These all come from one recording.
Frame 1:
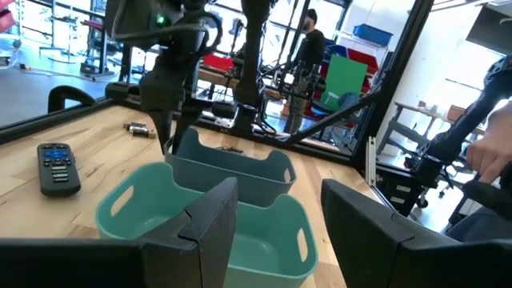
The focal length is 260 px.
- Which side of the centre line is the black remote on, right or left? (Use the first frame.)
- Left.
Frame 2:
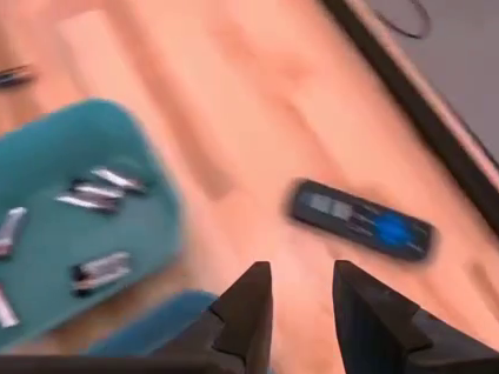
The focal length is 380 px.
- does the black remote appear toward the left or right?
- Right.
